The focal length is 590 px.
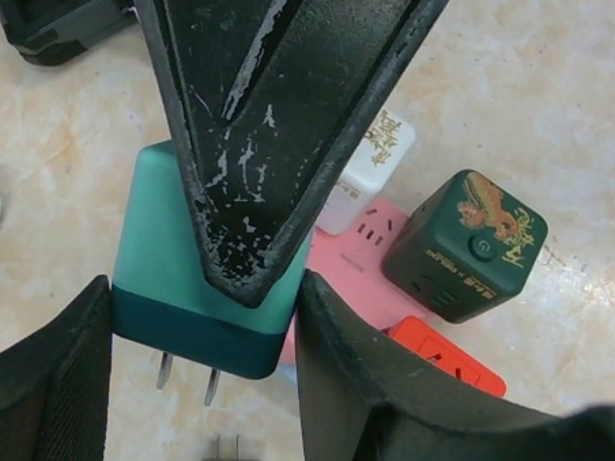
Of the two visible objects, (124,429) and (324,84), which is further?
(124,429)

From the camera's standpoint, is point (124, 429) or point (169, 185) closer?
point (169, 185)

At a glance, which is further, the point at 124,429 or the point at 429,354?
the point at 124,429

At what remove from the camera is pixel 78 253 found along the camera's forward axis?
0.425 m

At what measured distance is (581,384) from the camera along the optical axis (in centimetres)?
38.6

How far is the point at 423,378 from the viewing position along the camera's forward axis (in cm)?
8.9

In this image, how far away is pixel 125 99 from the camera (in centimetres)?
46.0

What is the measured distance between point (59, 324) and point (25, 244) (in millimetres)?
370

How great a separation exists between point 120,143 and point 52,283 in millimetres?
121

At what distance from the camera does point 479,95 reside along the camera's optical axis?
44.3 centimetres

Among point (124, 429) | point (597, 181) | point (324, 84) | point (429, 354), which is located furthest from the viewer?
point (597, 181)

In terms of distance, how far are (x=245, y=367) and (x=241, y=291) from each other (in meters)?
0.022

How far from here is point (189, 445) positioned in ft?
1.260

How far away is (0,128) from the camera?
46.0 centimetres

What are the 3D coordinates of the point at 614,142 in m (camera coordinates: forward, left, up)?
(0.428, -0.202, 0.060)

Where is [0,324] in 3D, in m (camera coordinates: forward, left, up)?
(0.413, 0.230, -0.071)

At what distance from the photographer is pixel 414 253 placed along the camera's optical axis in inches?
12.82

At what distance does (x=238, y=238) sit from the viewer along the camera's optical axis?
11.2 cm

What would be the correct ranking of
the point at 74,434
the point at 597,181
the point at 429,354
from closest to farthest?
the point at 74,434 → the point at 429,354 → the point at 597,181

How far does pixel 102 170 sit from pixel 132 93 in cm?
7.0

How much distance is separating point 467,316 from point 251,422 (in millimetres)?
154

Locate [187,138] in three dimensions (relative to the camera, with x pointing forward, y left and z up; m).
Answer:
(0.109, 0.023, 0.018)

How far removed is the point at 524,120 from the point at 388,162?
16.7 cm
